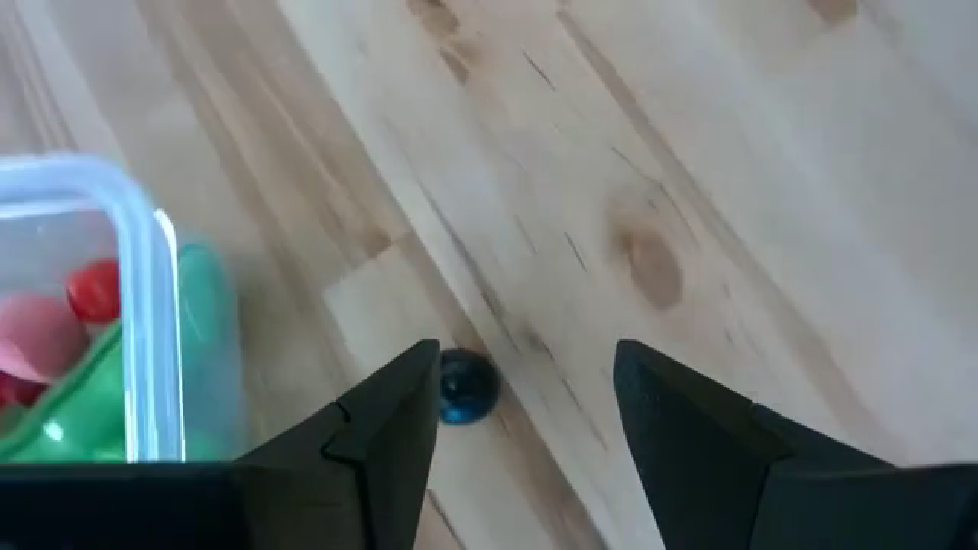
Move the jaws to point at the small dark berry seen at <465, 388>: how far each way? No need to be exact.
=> 0.02 metres left, then 0.04 metres down
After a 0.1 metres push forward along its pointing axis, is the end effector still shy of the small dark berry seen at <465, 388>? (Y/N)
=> N
